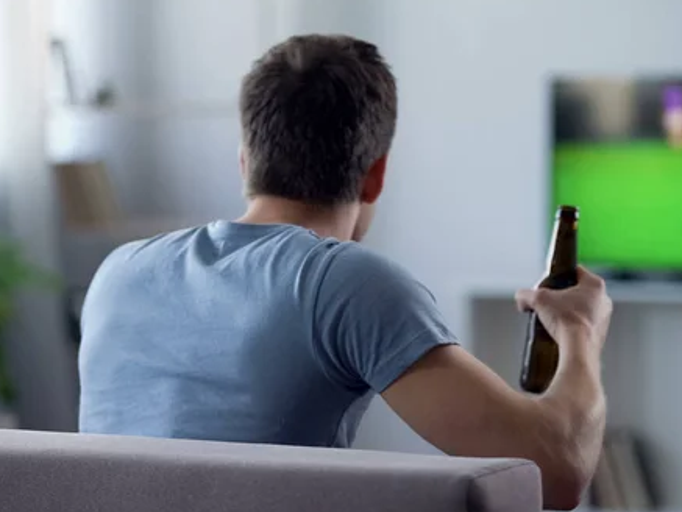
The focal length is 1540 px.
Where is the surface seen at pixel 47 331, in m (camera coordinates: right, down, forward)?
(-0.88, 0.23, 4.61)

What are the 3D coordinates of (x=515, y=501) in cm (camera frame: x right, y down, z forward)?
(12, 17, 104)

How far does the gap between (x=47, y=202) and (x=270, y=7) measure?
96 cm

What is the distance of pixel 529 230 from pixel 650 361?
57 cm

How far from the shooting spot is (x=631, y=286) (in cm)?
453

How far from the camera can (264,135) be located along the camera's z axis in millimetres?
1714

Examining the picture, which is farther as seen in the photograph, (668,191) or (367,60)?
(668,191)

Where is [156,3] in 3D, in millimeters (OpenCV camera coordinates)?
(-609, -834, 5102)

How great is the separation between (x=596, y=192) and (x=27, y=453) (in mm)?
3622

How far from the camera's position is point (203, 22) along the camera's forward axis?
5.09 meters

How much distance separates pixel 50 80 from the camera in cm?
489

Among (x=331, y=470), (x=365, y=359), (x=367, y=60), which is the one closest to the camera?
(x=331, y=470)

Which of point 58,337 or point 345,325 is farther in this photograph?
point 58,337

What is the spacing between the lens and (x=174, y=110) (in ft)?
16.2

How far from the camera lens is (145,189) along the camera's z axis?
5155mm

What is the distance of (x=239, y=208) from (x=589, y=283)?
11.8ft

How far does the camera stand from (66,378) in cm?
468

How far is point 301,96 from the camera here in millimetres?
1687

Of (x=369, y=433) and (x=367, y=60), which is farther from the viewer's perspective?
(x=369, y=433)

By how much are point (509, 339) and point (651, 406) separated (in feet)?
1.61

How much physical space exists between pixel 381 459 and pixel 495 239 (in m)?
3.91

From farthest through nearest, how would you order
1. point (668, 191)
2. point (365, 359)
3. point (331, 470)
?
point (668, 191) → point (365, 359) → point (331, 470)

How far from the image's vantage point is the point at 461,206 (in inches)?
196
